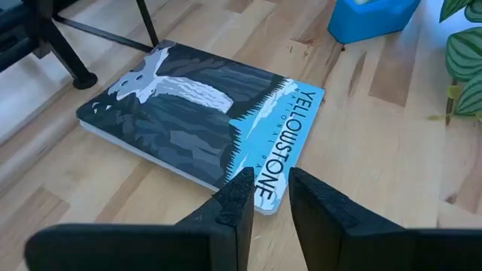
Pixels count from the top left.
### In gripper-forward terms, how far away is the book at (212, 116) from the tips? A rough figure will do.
Approximately 0.14 meters

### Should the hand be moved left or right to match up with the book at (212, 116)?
Left

